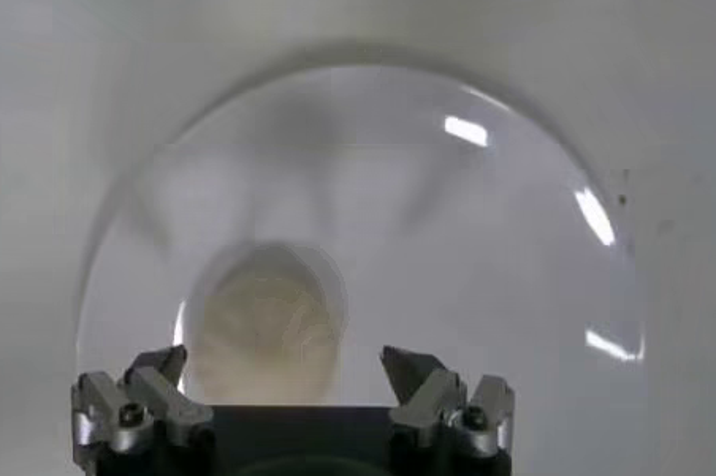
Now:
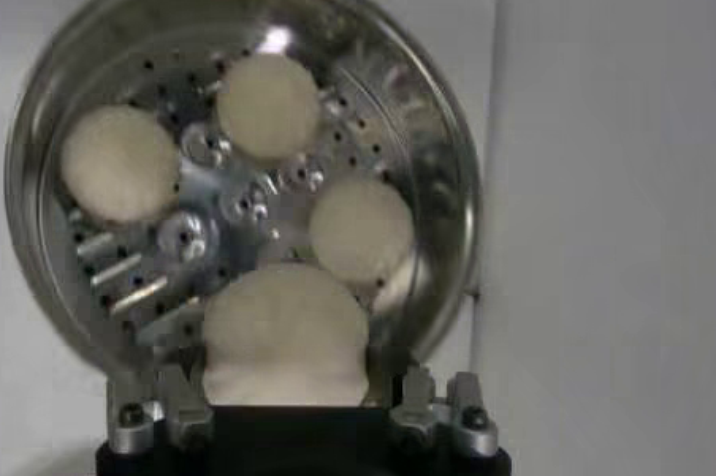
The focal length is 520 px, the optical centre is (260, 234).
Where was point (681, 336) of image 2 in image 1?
out of view
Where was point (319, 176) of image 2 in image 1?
out of view
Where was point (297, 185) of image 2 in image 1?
out of view
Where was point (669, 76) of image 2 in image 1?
out of view
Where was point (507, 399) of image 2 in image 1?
out of view
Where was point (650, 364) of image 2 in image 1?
out of view
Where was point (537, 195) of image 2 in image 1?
out of view
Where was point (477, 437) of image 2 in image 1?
on the gripper
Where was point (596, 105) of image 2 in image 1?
out of view
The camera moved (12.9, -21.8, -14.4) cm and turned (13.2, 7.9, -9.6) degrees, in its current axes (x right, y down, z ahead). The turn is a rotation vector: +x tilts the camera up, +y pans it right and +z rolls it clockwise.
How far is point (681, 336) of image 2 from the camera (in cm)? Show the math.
Same point in image 1: out of view, so can't triangulate
Depth by eye ≈ 35.8 cm
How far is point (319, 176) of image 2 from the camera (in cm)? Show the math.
Same point in image 1: out of view, so can't triangulate
Depth by eye ≈ 39.1 cm
